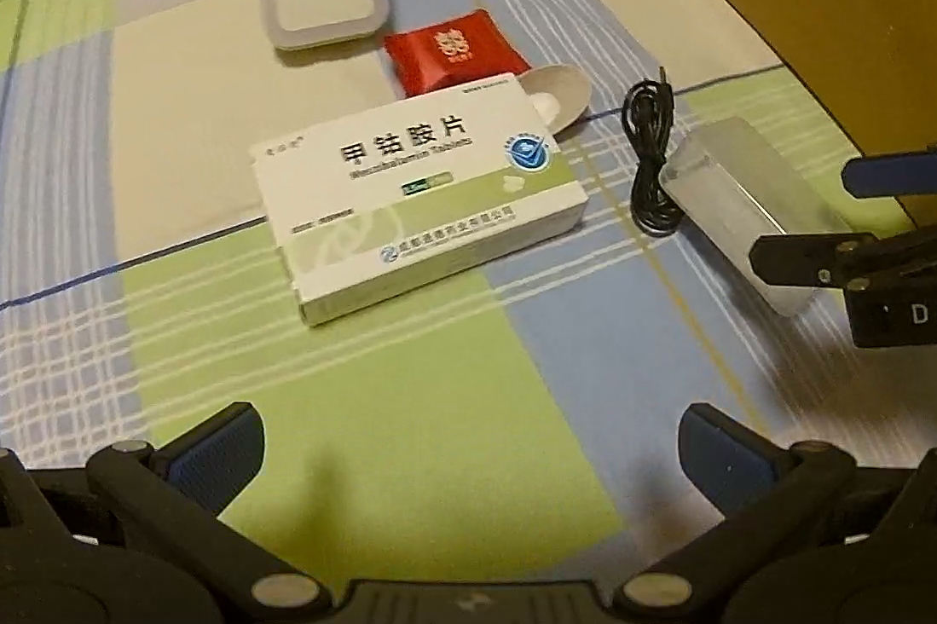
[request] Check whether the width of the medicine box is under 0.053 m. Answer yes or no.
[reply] No
